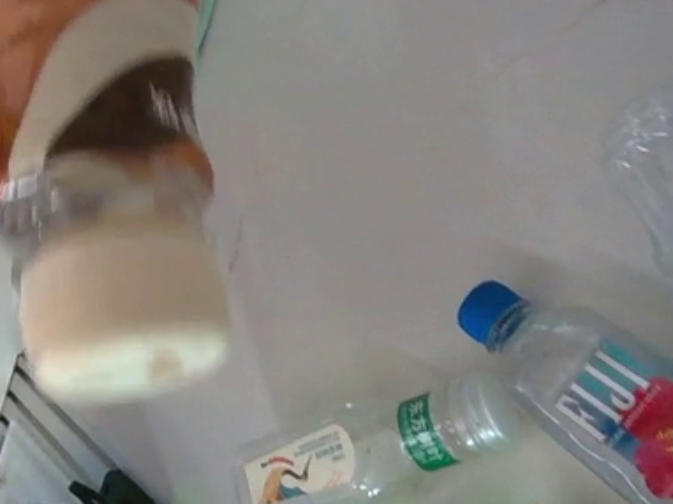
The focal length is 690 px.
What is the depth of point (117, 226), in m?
0.101
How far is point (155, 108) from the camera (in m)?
0.110
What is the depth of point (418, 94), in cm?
43.2
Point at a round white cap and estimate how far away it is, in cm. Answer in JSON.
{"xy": [124, 298], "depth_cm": 9.9}
